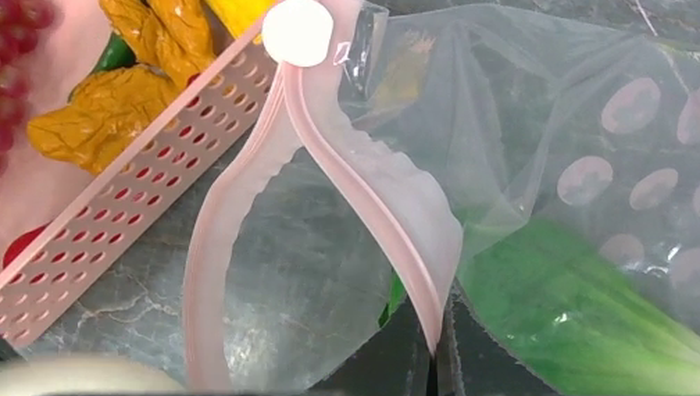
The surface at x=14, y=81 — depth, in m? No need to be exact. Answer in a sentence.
The distance from the camera to the surface at x=14, y=81 is 0.38 m.
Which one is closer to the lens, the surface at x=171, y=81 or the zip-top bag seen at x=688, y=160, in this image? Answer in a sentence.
Of the surface at x=171, y=81 and the zip-top bag seen at x=688, y=160, the shallower in depth is the zip-top bag seen at x=688, y=160.
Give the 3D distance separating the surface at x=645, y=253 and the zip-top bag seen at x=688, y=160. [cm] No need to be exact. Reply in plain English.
Straight-line distance, the surface at x=645, y=253 to the zip-top bag seen at x=688, y=160: 6 cm.
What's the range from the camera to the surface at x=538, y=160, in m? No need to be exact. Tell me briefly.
The surface at x=538, y=160 sits 0.31 m from the camera.
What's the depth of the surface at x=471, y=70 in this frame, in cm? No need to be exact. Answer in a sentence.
The distance from the camera to the surface at x=471, y=70 is 33 cm.
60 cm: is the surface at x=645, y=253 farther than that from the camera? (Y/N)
N
